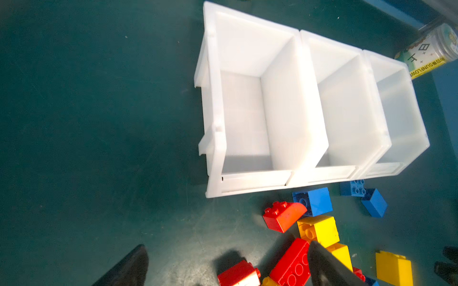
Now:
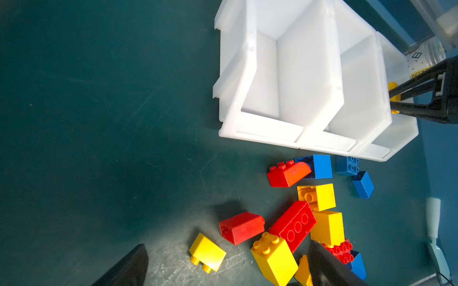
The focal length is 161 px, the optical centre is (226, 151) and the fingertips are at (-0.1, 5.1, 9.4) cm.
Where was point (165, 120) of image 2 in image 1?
[156, 189]
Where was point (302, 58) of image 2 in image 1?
[282, 99]
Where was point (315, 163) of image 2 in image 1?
[311, 200]
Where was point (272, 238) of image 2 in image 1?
[273, 285]
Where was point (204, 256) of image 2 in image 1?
out of view
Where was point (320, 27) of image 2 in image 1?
[294, 71]
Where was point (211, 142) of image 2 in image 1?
[203, 198]
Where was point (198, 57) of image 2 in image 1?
[182, 119]
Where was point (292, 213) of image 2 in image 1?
[291, 255]
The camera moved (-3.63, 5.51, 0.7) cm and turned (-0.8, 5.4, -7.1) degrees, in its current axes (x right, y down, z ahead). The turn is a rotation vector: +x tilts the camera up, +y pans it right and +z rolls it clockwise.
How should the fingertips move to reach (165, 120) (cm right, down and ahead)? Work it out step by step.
In image 1: (156, 189)
Lens distortion: small, but non-square pixels can throw off triangulation
Depth ≈ 16.6 cm
Right of the camera ≈ -6.3 cm
Down from the camera ≈ -2.9 cm
Offset = (right, down, depth) - fingertips = (-6.3, -2.9, 16.6) - (-0.1, 5.1, 9.4) = (-6.2, -8.0, 7.2) cm
Would closing now pinch that exact spot? no
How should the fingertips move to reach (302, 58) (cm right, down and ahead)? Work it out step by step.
In image 1: (282, 99)
Lens distortion: small
With the camera's turn undone = (282, 99) rotated by (0.8, -5.4, 7.1) degrees = (272, 104)
Disparity in y = 104 - 58 = 46 px
Pixels from centre = 104 - 151 = -47 px
Depth = (focal length × move down - pixels from centre × move ahead) / disparity = (161 × 5.51 - (-47) × 0.7) / 46 = (887.11 - (-32.9)) / 46 = 920.01 / 46 = 20.0 cm
Right of the camera ≈ 9.4 cm
Down from the camera ≈ -10.9 cm
Offset = (right, down, depth) - fingertips = (9.4, -10.9, 20.0) - (-0.1, 5.1, 9.4) = (9.5, -16.0, 10.6) cm
Would closing now pinch that exact spot? no
